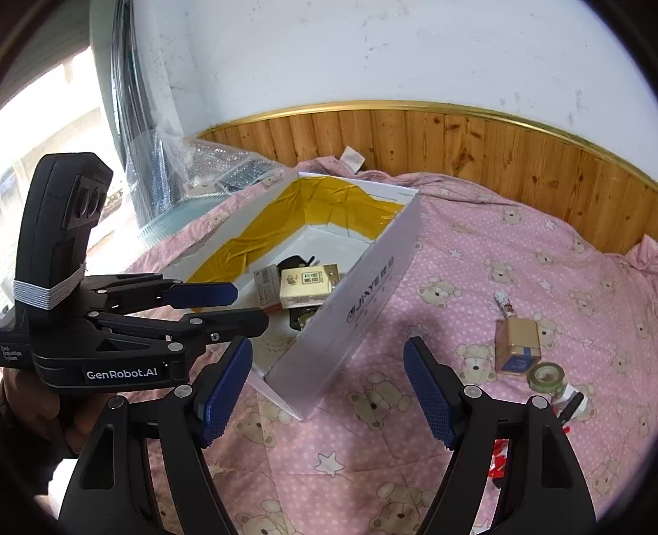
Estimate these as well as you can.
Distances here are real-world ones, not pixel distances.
Compute the norm of the vector from the spot at pixel (x=145, y=243) to the spot at pixel (x=157, y=186).
386 mm
Give the depth of the spot at pixel (x=222, y=238) relative to the camera.
351 mm
Estimate depth: the spot at pixel (x=157, y=186).
898 mm
